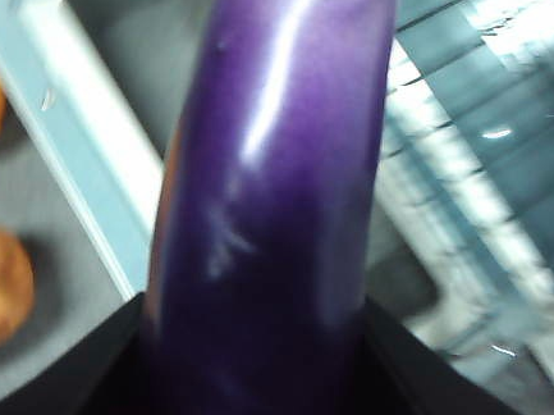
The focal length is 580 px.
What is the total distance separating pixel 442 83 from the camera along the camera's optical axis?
28.4cm

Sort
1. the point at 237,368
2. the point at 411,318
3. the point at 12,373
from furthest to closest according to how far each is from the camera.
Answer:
the point at 411,318 > the point at 12,373 > the point at 237,368

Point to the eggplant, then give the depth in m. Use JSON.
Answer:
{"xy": [270, 182], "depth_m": 0.079}

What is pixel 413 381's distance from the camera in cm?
8.5

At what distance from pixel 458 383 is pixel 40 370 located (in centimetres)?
22.6

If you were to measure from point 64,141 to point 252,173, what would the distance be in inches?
9.20

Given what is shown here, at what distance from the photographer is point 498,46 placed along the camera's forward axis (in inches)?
11.76

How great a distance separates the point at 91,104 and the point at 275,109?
23.9 cm

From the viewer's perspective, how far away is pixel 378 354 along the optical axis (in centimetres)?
9.3

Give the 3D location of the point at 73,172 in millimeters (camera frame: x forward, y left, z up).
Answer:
(282, 102, 17)

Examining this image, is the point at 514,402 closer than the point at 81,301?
No

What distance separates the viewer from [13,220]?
0.274 metres

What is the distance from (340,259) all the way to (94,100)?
245 millimetres

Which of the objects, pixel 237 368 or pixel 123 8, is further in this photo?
pixel 123 8

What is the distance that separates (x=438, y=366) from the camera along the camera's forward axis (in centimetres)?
9.0

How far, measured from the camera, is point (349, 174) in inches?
3.30

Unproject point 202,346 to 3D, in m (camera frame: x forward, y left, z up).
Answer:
(0.079, 0.010, -0.019)

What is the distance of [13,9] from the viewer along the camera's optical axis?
30.0 centimetres
